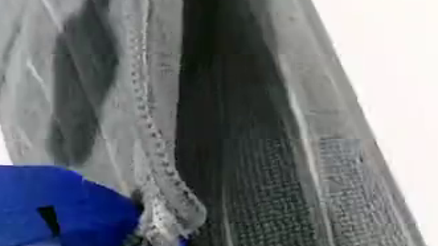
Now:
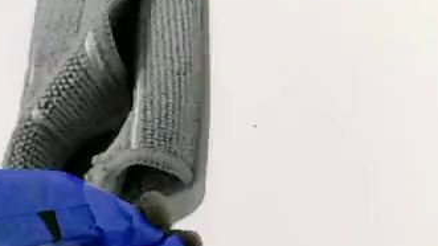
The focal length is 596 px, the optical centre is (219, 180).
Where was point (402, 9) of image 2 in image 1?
out of view
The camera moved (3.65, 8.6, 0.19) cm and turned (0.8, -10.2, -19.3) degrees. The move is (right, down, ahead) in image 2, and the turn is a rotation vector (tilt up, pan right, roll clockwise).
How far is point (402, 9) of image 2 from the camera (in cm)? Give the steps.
Match in image 1: out of view, so can't triangulate
Depth by eye ≈ 14.0 cm
